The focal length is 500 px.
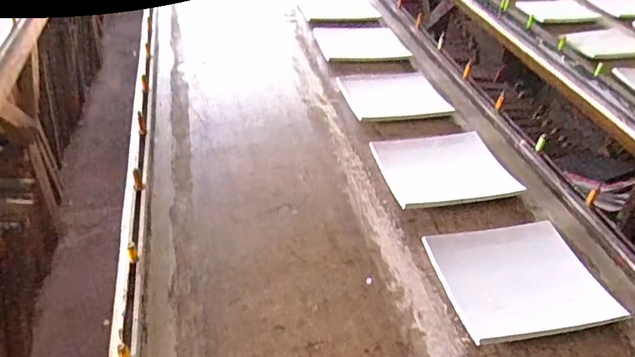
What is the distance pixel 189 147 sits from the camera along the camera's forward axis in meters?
1.109

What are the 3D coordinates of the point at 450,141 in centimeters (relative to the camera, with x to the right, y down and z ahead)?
(30.0, -8.3, 113.1)

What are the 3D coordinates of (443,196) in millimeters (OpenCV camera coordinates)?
(258, 36, 1023)

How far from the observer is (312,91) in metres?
1.324

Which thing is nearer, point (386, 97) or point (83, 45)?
point (386, 97)

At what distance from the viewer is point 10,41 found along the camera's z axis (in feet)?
4.534

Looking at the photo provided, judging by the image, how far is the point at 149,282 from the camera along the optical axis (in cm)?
82.6

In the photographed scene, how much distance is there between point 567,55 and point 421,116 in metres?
0.558

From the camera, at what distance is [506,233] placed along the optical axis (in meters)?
0.928

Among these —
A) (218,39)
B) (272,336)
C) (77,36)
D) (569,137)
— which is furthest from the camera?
(77,36)

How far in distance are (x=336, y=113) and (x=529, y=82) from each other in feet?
4.040

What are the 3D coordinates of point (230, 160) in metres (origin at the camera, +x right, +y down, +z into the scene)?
(-0.189, -0.040, 1.083)

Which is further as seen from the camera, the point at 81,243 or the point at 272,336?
the point at 81,243

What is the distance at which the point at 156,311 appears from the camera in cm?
78.7

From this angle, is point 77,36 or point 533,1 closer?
point 533,1

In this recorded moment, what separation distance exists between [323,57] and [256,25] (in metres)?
0.284

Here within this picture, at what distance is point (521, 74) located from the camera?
214.1cm

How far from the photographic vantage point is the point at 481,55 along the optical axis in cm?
241.9

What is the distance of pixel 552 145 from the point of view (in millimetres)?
2095

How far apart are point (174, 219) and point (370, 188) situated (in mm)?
398

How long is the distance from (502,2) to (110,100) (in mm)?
2001

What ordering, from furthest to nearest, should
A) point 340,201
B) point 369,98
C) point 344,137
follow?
point 369,98 → point 344,137 → point 340,201

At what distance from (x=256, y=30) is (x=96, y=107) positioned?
4.658 feet
